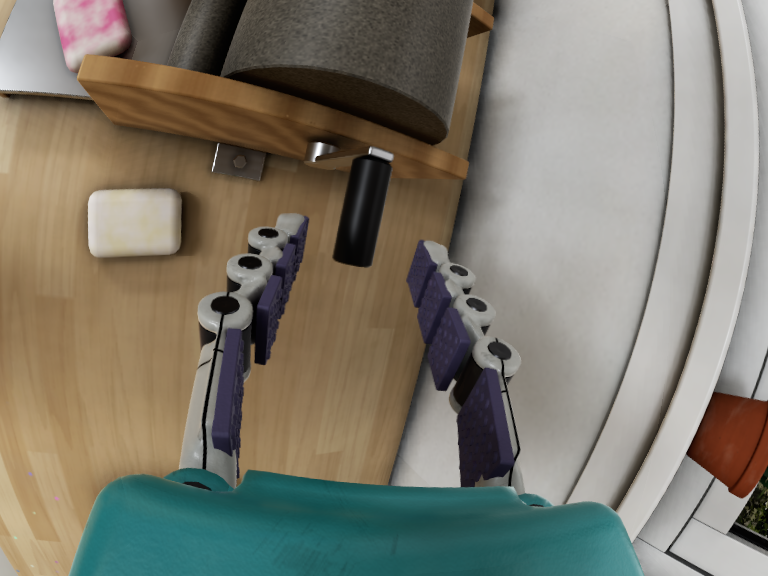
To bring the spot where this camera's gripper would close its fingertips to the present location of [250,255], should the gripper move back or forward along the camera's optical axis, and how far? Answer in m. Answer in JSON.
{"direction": "back", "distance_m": 0.036}

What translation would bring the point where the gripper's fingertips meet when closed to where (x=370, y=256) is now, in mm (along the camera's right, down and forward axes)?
(3, -9, 41)

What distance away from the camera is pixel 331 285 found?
0.407 m

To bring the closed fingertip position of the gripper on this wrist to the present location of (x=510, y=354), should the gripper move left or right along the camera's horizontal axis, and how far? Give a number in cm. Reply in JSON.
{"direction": "right", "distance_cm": 4.7}

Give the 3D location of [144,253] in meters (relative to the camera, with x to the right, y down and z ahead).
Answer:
(-0.210, -0.030, 0.272)

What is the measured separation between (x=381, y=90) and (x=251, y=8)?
0.105 meters

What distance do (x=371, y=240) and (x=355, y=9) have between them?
127 millimetres

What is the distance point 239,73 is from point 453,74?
0.132 metres

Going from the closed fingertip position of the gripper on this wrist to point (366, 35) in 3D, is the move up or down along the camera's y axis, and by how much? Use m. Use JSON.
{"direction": "up", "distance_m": 0.124}

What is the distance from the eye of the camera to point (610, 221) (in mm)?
311

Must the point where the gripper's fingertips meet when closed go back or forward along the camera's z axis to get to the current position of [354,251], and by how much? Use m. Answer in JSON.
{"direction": "forward", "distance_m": 0.035}

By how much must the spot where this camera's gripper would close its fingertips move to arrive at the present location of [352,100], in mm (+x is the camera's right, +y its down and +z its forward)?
(-9, -106, 52)

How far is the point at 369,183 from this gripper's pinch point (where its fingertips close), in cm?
5.4

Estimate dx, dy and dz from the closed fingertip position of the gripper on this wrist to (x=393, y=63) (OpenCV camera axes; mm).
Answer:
(15, -111, 18)

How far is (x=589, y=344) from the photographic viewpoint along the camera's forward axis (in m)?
0.322

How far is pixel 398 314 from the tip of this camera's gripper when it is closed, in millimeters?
325

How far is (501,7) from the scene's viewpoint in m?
0.427

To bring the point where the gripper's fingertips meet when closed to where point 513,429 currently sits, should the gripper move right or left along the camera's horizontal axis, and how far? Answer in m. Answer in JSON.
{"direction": "right", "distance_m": 0.040}

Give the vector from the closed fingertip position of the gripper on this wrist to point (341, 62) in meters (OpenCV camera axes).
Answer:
(-0.011, -0.106, 0.010)

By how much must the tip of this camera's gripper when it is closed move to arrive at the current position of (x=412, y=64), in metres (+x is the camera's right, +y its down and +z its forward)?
(0.026, -0.114, 0.024)
